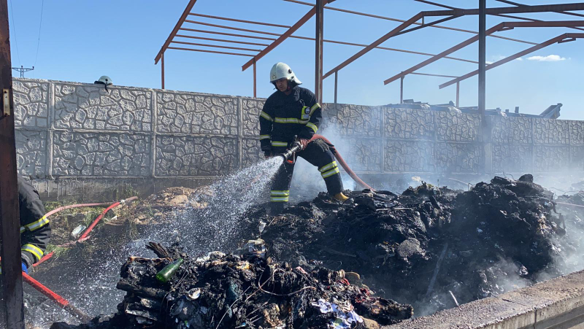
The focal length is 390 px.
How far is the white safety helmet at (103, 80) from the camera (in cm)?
778.1
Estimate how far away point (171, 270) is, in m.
2.582
